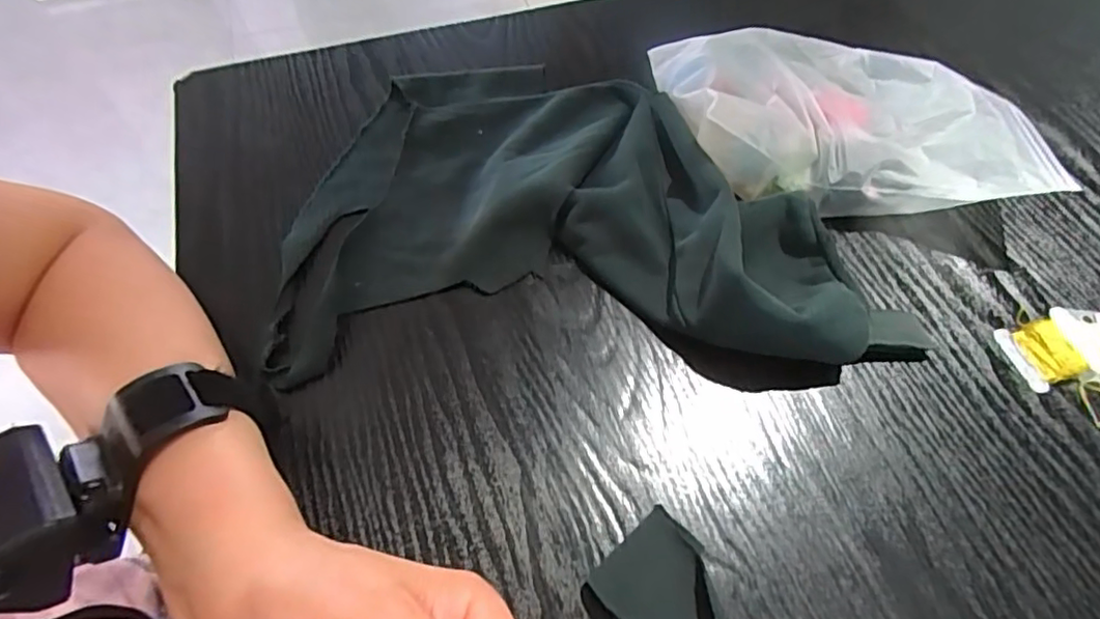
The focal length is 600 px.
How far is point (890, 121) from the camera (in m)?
0.37
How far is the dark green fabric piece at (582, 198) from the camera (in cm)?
35.8
